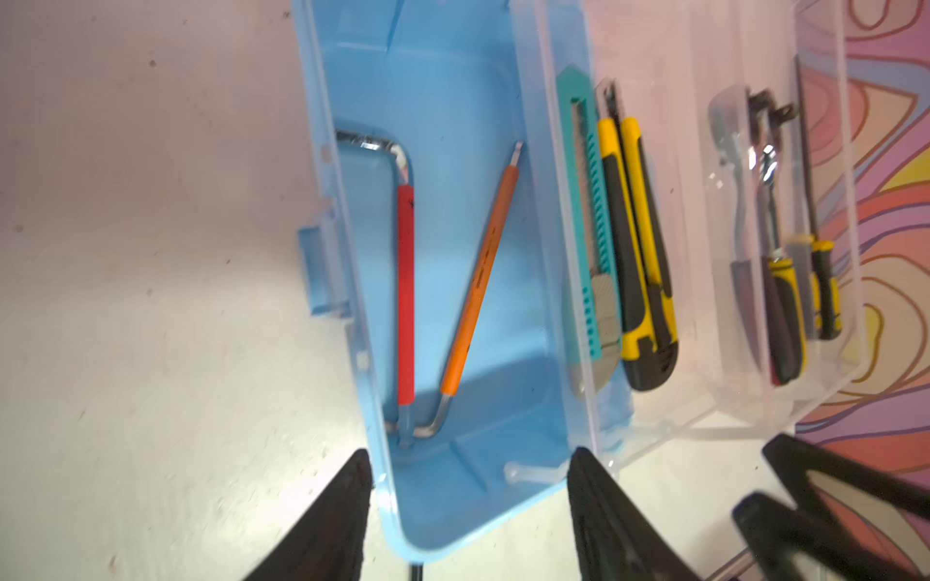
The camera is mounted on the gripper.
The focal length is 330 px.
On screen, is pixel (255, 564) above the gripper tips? No.
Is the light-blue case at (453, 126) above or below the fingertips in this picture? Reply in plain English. In the picture, the light-blue case at (453, 126) is above the fingertips.
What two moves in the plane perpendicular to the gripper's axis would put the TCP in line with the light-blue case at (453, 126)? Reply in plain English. To center the light-blue case at (453, 126) on the tool axis, the gripper moves 0.7 centimeters to the left and 7.9 centimeters up.
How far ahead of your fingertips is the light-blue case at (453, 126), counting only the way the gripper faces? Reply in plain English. Measured along the approach axis, the fingertips are short of the light-blue case at (453, 126) by 18.9 centimeters.
